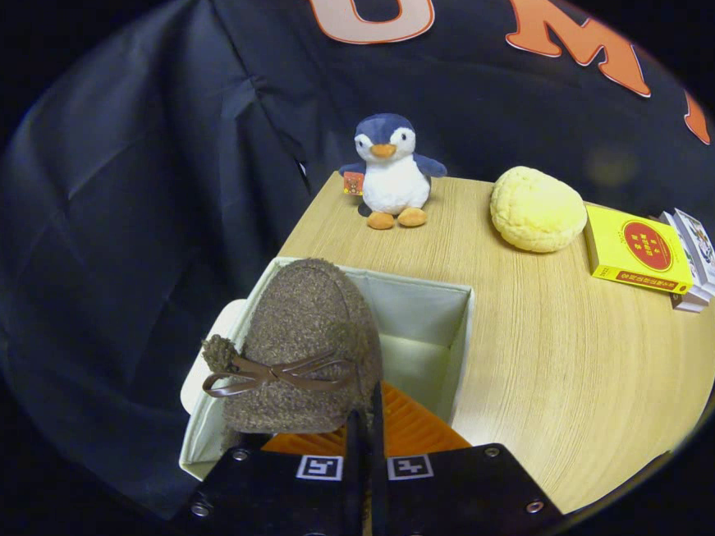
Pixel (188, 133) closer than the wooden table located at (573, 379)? No.
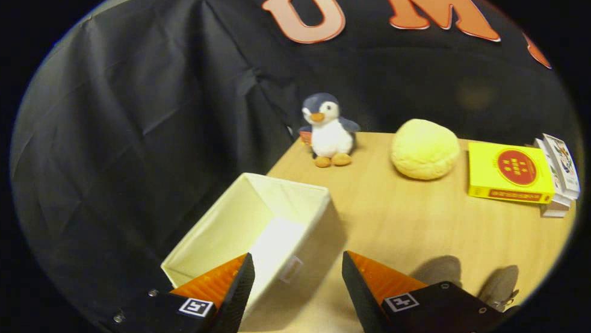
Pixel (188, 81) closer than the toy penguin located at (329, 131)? No.
